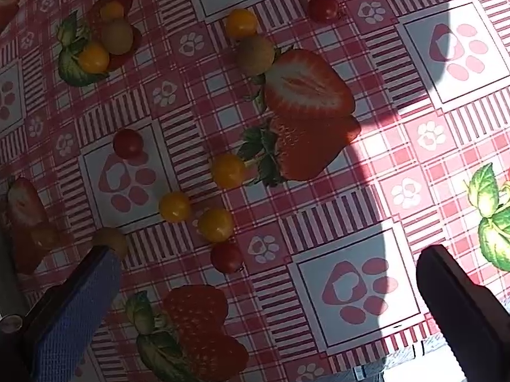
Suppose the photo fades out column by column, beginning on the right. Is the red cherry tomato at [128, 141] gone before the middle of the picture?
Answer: no
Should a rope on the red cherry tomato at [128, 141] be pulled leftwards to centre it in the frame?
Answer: no
